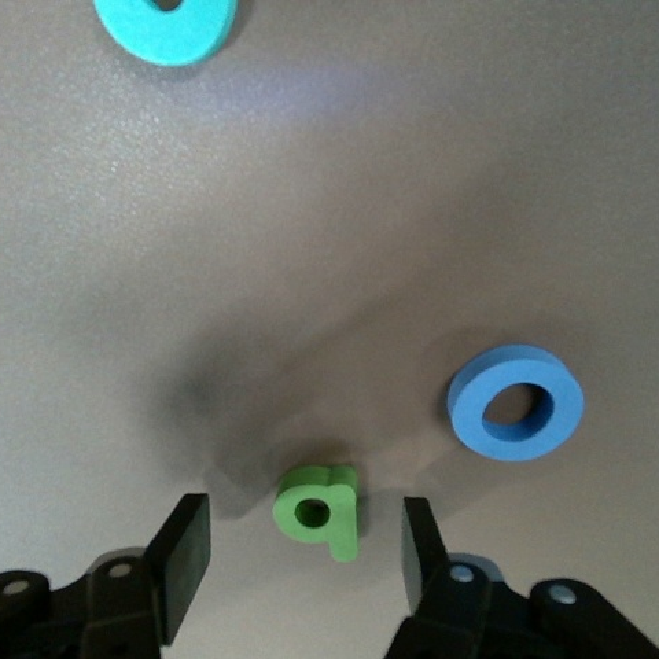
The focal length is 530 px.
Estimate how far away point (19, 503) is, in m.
0.163
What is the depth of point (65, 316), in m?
0.132
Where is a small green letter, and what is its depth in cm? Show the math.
Pixel: (316, 501)
Opposite edges: (273, 515), (356, 513)
Size in the image = √((356 - 273)² + (515 - 513)²) = 83 px
Physical size ≈ 2.4 cm
Distance = focal length · physical size / size in the image = 530 · 2.4 / 83 = 15.3 cm
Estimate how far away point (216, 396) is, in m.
0.142
